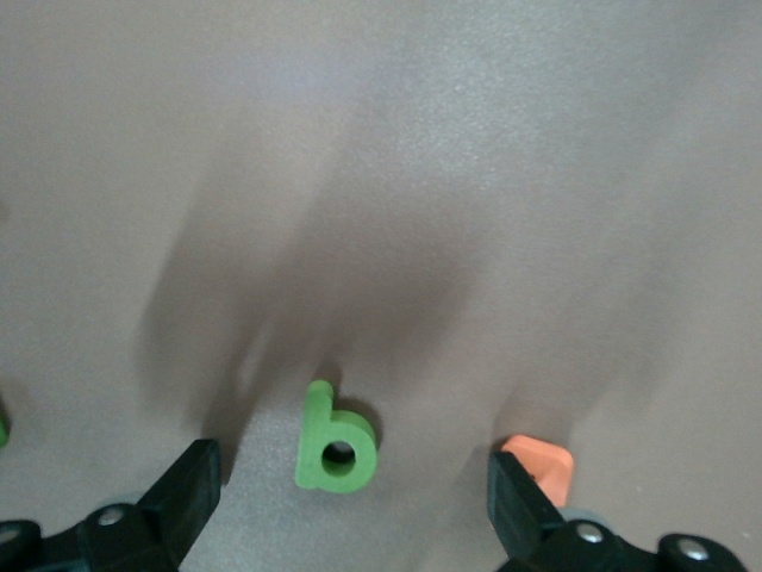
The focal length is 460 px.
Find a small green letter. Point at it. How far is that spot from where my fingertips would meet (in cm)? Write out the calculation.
Where the fingertips would meet: at (355, 465), depth ≈ 16.4 cm
Small green letter: at (326, 426), depth ≈ 13.8 cm
Forward = object depth - fingertip depth = 13.8 - 16.4 = -2.6 cm
Right of the fingertips ≈ -0.7 cm
Down from the fingertips ≈ -2.2 cm
Total distance = sqrt(forward^2 + right^2 + down^2) = sqrt((-2.6)^2 + (-0.7)^2 + (-2.2)^2) = 3.5 cm
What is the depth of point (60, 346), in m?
0.141
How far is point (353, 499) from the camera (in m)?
0.151
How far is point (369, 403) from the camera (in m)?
0.145
